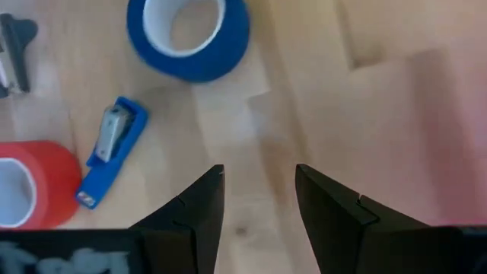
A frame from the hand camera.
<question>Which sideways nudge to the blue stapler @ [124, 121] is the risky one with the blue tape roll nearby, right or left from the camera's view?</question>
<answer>Right.</answer>
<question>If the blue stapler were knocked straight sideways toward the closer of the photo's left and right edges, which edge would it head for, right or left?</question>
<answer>Left.</answer>
